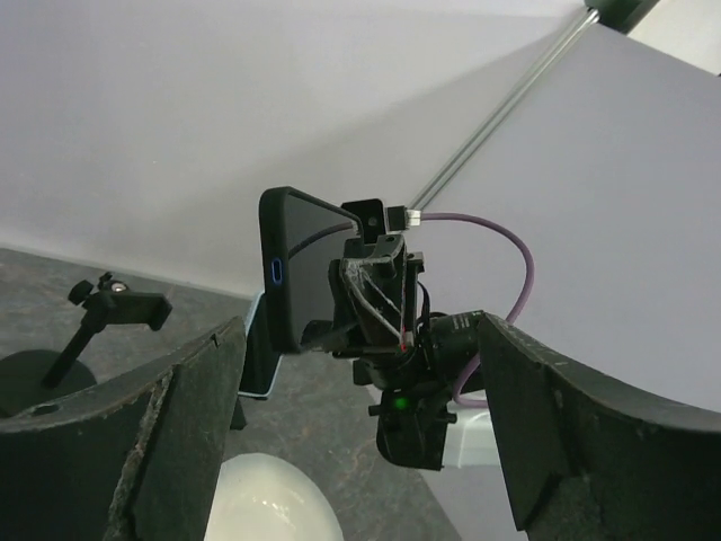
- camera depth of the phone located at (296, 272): 0.194 m
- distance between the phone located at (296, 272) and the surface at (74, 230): 0.662 m
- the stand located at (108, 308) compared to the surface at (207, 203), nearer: the stand located at (108, 308)
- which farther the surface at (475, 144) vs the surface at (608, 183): the surface at (475, 144)
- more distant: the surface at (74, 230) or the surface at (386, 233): the surface at (74, 230)
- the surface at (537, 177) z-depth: 0.940 m
